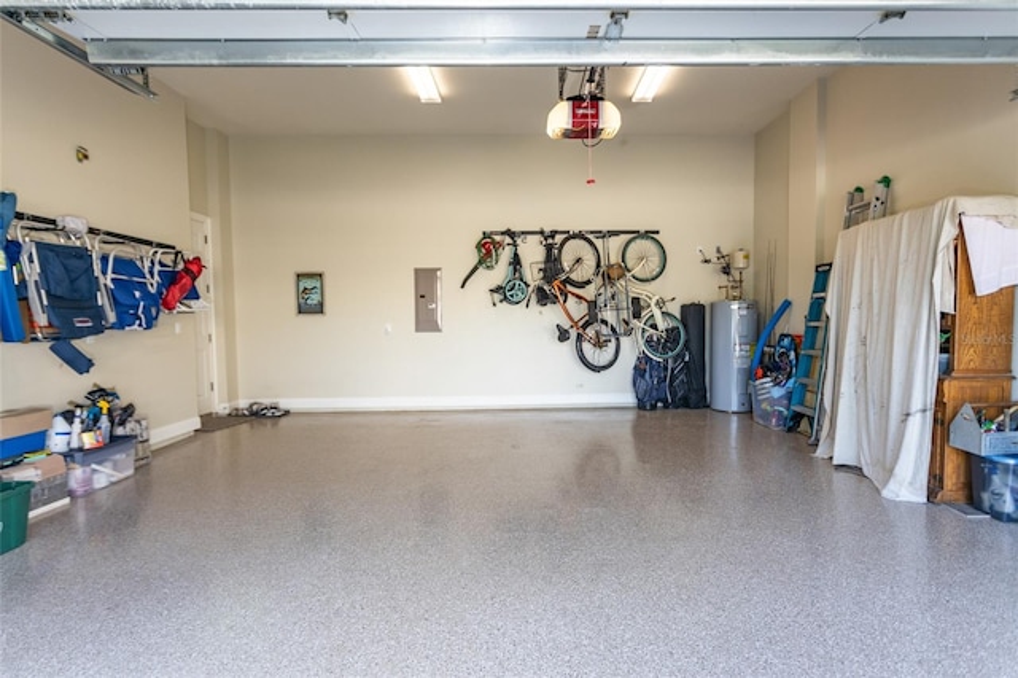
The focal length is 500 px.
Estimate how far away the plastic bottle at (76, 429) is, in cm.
357.8
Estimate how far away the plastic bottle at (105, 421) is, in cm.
381.4
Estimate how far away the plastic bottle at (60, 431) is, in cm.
351.6
